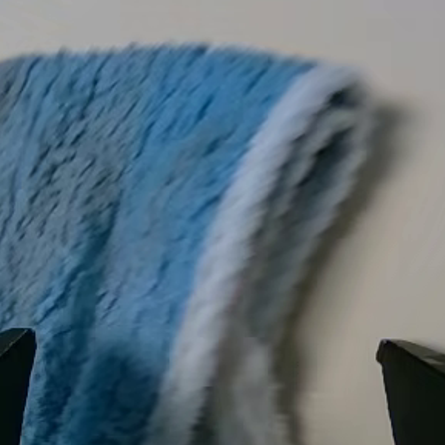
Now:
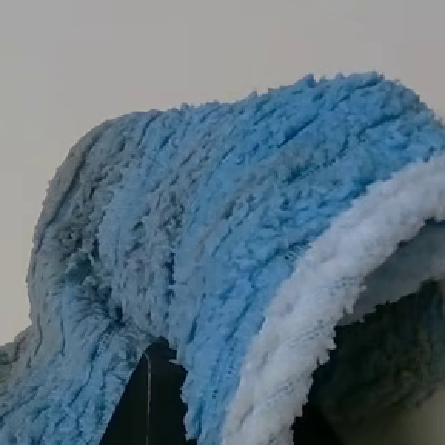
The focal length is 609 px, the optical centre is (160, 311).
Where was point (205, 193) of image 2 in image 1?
moved
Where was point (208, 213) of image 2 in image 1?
moved
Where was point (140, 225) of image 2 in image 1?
moved
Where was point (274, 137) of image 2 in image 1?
moved
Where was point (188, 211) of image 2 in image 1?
moved
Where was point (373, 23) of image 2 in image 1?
out of view
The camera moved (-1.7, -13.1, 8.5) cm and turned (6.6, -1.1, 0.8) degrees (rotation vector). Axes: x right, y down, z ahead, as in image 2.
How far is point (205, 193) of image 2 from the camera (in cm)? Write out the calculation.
Match in image 1: it moved, so can't triangulate
Estimated depth ≈ 10.9 cm
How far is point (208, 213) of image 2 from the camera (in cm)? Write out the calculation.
Match in image 1: it moved, so can't triangulate
Estimated depth ≈ 10.6 cm
